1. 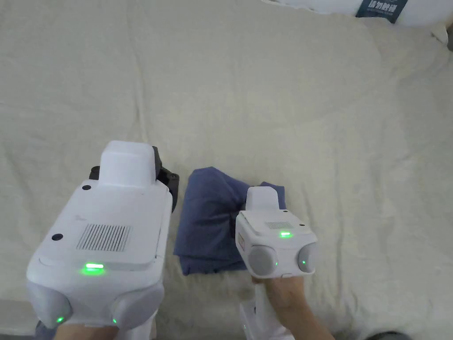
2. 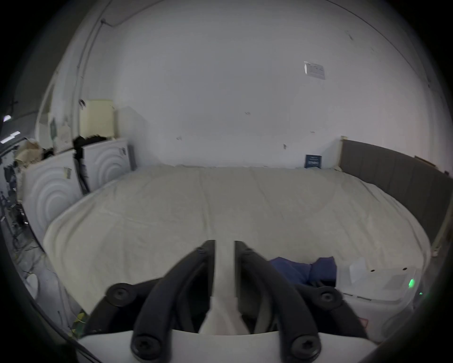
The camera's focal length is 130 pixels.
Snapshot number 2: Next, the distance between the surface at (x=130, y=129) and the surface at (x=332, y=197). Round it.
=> 190 cm
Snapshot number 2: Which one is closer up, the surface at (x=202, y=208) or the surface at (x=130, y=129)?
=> The surface at (x=202, y=208)
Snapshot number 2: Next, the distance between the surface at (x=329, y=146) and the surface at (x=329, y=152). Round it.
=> 7 cm
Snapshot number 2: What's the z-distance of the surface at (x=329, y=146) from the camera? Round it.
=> 102 cm
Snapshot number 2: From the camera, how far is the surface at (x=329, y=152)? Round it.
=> 104 cm
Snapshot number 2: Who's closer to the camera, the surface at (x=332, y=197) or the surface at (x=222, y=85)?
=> The surface at (x=332, y=197)
